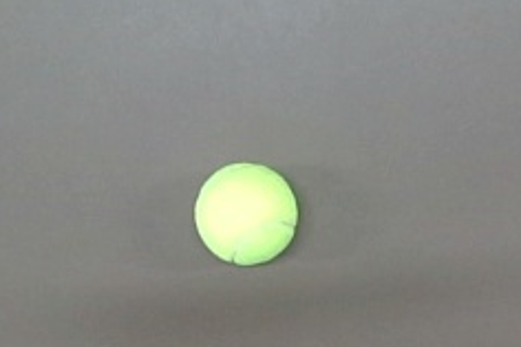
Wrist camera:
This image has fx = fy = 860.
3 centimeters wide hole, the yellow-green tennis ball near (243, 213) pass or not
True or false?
false

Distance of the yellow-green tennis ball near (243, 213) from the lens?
around 542 millimeters

